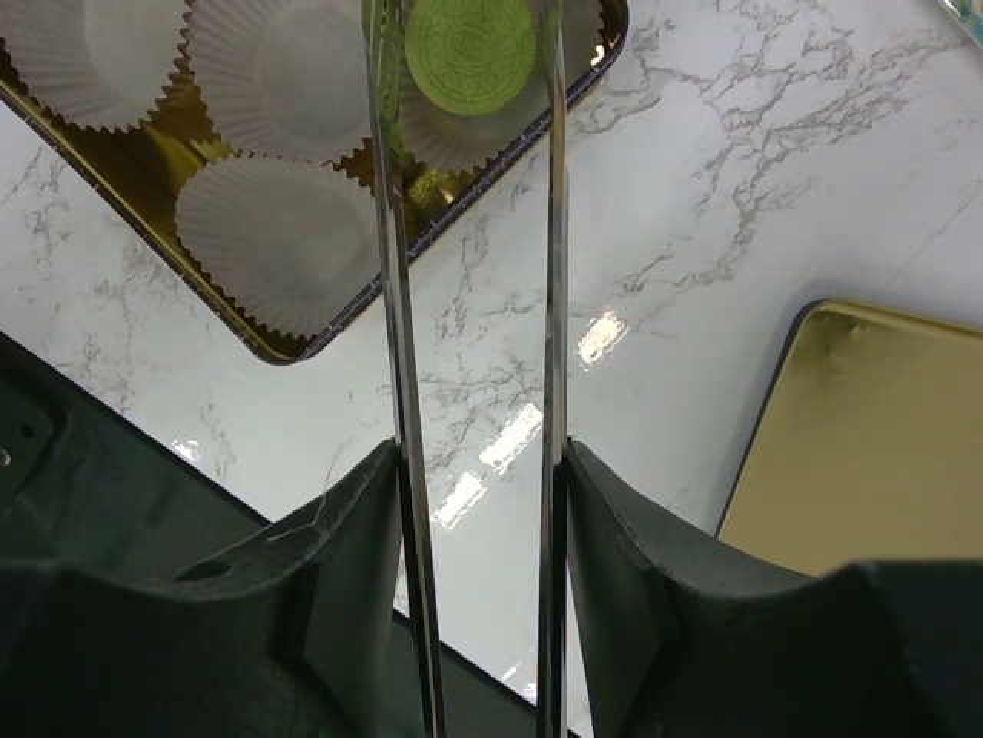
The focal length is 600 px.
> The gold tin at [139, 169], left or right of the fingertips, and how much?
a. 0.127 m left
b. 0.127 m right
a. 0.127 m left
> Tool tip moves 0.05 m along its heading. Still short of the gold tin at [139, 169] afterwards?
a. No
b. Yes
b. Yes
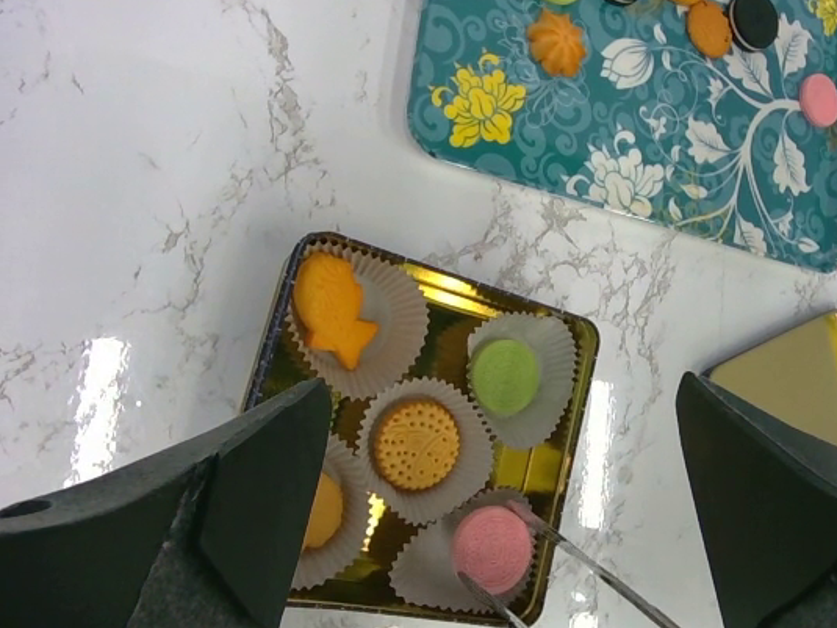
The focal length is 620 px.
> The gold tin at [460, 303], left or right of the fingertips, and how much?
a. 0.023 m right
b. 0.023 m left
b. 0.023 m left
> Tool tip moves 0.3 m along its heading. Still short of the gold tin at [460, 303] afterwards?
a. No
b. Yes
a. No
